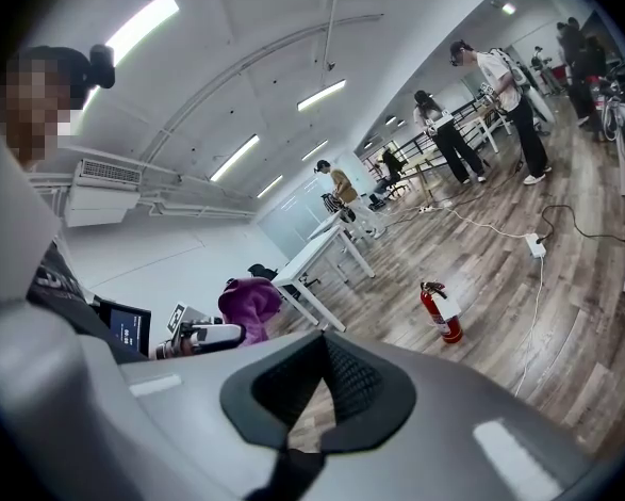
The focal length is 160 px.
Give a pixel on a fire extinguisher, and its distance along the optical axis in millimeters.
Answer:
[442,310], 516 millimeters

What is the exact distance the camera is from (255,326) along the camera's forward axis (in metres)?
0.21

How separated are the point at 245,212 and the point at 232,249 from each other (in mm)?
1910

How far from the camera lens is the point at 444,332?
619 mm

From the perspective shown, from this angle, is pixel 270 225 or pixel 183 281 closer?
pixel 183 281

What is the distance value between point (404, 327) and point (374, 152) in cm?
602.9

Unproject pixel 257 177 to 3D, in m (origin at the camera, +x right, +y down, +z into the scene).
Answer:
(-2.007, -2.610, 5.399)

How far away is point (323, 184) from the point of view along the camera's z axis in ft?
17.78

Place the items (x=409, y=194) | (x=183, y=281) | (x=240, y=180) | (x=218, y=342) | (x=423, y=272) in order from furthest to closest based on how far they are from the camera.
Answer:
(x=240, y=180) > (x=409, y=194) > (x=183, y=281) > (x=423, y=272) > (x=218, y=342)

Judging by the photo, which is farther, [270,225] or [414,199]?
[270,225]

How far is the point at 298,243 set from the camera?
5.67m

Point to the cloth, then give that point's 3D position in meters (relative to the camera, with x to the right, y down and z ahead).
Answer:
(248, 304), at (-0.095, 0.078, 0.223)

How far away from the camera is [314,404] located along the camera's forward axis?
0.94 meters

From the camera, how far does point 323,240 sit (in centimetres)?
153.9

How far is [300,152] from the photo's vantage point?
208.21 inches

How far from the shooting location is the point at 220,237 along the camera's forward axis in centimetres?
400.8

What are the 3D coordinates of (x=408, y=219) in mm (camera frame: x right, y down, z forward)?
(1525, -514, 2289)

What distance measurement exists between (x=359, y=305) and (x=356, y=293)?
0.23 metres

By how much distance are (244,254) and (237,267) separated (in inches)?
28.20
